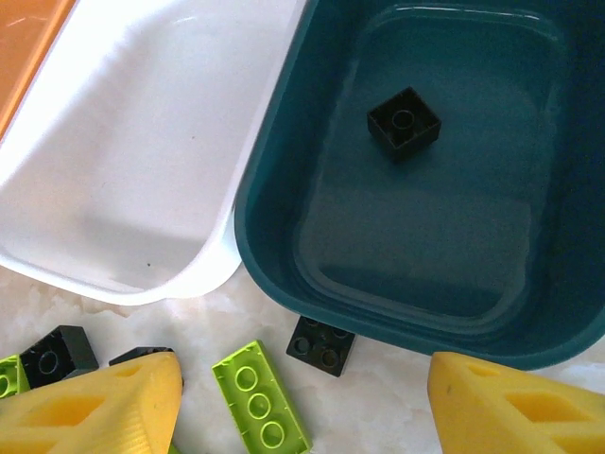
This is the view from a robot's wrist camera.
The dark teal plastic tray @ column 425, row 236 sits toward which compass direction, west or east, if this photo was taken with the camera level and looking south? West.
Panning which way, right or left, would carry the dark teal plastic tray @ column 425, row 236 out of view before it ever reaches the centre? Left.
